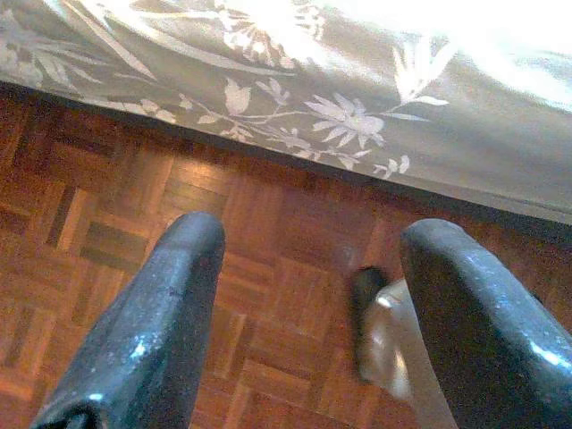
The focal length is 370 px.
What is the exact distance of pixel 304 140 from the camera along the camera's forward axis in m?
0.45

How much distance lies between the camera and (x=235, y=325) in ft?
2.34

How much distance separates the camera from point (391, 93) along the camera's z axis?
0.32 metres

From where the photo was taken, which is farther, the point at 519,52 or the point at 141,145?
the point at 141,145

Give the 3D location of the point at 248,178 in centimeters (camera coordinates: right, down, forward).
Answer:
(-7.7, -7.2, 71.1)

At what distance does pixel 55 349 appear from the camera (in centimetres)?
75.3

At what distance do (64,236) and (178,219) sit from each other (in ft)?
2.57

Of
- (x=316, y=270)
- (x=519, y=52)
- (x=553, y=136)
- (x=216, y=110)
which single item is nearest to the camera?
(x=519, y=52)

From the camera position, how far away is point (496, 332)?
0.06 meters

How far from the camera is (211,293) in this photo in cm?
8.7

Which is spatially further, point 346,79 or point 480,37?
point 346,79

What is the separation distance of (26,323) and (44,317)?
4.1 centimetres

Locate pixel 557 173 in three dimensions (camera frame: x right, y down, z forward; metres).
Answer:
(0.266, -0.041, 0.352)

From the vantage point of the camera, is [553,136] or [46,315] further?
[46,315]

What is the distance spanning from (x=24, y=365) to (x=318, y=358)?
2.033 feet

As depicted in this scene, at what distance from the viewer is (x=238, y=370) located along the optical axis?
28.19 inches

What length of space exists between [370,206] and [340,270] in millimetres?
138

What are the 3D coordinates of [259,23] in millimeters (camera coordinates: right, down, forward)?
(-24, -160, 300)

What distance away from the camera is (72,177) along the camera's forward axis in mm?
740

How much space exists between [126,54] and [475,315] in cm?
42.1

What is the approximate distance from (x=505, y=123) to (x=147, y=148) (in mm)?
635

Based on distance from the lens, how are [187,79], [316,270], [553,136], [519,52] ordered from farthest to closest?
[316,270] > [187,79] > [553,136] > [519,52]

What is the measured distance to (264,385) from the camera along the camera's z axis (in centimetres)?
71.8
